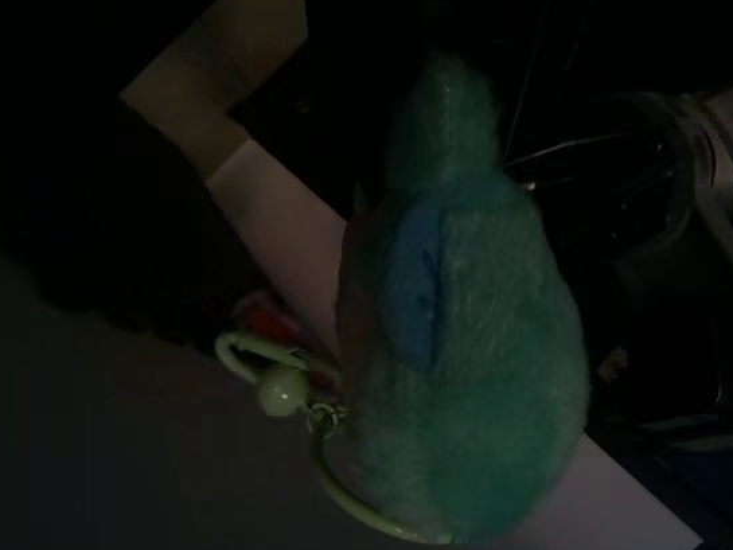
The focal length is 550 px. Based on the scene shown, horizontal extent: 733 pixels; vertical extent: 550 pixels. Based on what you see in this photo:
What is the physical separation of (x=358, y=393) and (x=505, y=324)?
0.02 metres

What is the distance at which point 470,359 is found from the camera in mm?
70

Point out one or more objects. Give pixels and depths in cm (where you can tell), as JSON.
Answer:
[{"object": "toy", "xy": [461, 386], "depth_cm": 6.9}, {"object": "small bead", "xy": [283, 391]}]

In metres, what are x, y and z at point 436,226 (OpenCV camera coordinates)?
(0.009, -0.006, 0.069)

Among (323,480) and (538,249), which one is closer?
(538,249)

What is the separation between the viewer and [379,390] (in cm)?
7.1

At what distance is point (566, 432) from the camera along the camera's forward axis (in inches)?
3.07

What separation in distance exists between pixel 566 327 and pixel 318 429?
0.06m

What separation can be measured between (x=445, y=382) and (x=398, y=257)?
17 millimetres

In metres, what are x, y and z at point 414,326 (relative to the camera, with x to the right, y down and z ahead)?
(0.006, 0.006, 0.069)

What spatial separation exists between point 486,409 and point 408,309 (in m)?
0.02

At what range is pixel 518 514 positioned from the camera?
75 millimetres

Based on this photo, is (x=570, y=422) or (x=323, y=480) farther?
(x=323, y=480)

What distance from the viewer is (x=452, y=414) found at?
0.07 metres

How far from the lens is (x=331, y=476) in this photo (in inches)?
4.94

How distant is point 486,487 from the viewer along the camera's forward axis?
0.07m

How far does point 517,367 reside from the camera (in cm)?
7.2
